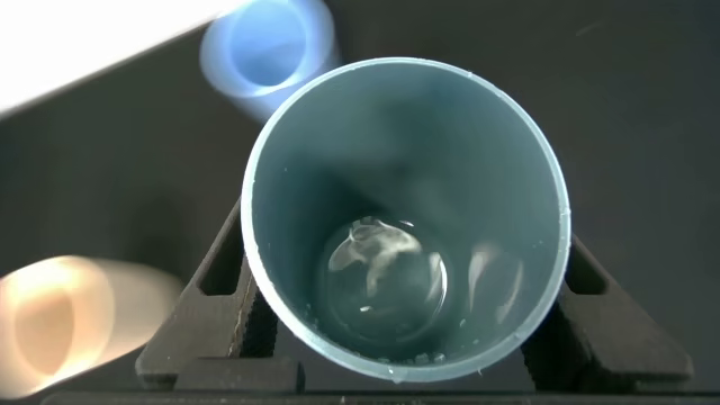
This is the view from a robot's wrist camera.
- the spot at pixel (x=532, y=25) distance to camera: 32.7 cm.
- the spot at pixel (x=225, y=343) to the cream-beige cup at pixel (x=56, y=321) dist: 25.3 cm.
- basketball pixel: Not in the image.
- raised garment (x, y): Not in this picture.
